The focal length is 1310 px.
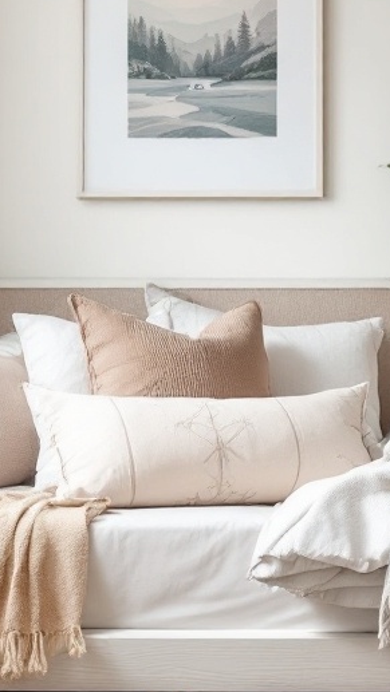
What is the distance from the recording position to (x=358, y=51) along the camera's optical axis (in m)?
3.52

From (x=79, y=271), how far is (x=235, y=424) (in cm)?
94

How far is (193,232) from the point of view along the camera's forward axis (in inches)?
138

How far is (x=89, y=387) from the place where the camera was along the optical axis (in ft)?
10.2

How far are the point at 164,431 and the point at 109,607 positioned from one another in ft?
1.32

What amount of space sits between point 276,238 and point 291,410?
805 mm

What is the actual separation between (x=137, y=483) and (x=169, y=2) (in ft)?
4.81

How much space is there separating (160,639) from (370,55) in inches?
70.8

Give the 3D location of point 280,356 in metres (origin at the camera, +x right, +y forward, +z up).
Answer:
(0.21, 3.26, -0.03)

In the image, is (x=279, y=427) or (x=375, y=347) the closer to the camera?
(x=279, y=427)

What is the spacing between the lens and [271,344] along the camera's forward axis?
327cm

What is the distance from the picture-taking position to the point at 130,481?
104 inches

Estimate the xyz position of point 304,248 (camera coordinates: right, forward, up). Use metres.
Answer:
(0.30, 3.52, 0.26)

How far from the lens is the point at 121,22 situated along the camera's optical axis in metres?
3.49

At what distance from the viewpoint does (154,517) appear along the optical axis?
8.34ft

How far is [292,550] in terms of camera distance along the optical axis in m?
2.31

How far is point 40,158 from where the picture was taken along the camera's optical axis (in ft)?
11.5

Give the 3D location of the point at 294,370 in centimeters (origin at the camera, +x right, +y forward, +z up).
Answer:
(25, 326, -6)

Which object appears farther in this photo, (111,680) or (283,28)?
(283,28)

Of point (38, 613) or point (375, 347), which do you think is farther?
point (375, 347)

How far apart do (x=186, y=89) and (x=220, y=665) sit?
1666mm
